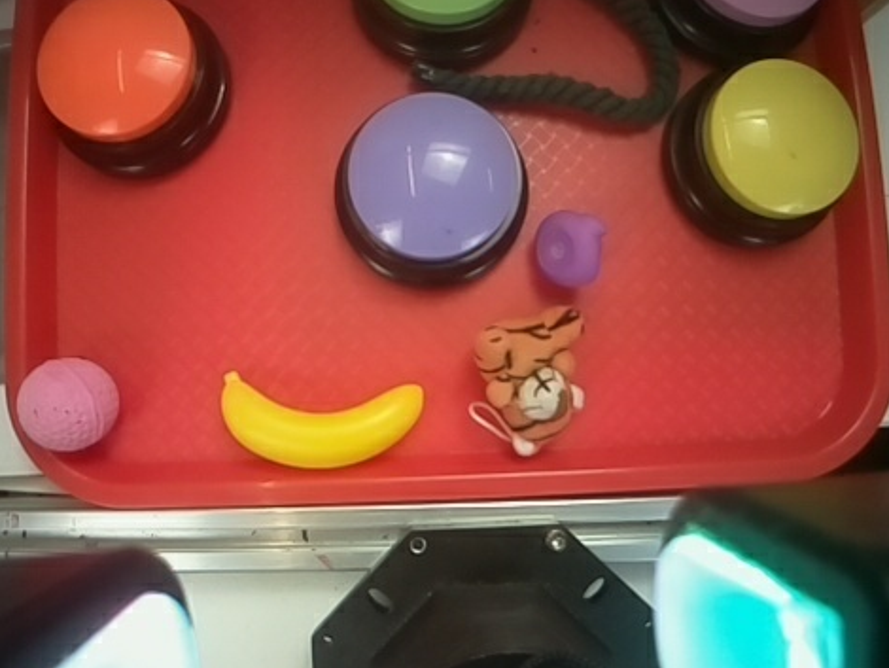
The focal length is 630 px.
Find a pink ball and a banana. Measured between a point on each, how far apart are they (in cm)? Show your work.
Pink ball: pixel (65, 402), depth ≈ 26.6 cm
Banana: pixel (324, 426), depth ≈ 27.7 cm
Gap in the image plane ≈ 11.3 cm
Depth gap = 27.7 − 26.6 = 1.1 cm
Distance = √(gap in the image plane² + depth gap²) = √(11.3² + 1.1²) = 11.4 cm
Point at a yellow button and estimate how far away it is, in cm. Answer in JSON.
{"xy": [782, 137], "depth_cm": 27.5}
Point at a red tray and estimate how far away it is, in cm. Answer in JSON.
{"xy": [241, 307], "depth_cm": 29.9}
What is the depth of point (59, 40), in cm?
27.3
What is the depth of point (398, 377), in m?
0.300
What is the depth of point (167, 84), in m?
0.275
